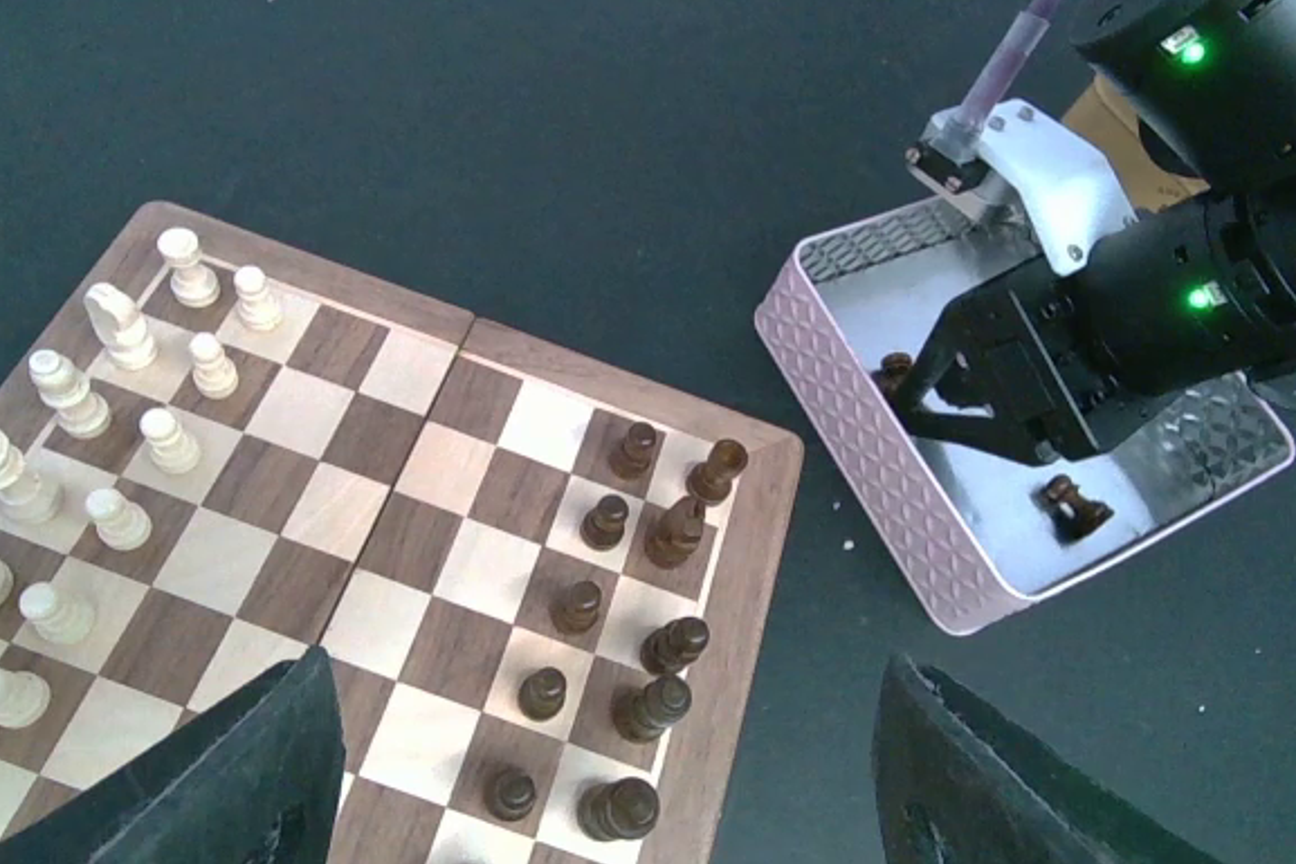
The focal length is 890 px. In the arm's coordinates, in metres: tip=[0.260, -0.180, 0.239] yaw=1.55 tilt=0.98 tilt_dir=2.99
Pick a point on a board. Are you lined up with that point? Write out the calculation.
Board: at (405, 456)
Where the gripper would land if lowered vertically: (492, 839)
Offset right in the image ~ -0.040 m
Offset up in the image ~ 0.126 m
Image right, in the arm's axes = (cos(yaw), sin(yaw)) = (cos(1.55), sin(1.55)) = (0.021, 1.000)
Image up, in the arm's axes = (-sin(yaw), cos(yaw)) = (-1.000, 0.021)
Move = offset right * image right + offset up * image up = -0.040 * (0.021, 1.000) + 0.126 * (-1.000, 0.021) = (-0.127, -0.037) m
Target = tip + move = (0.260, -0.180) + (-0.127, -0.037) = (0.133, -0.217) m
Distance to move = sqrt((-0.127)**2 + (-0.037)**2) = 0.132 m
Lined up (within 0.02 m)? 0.132 >= 0.02, so no
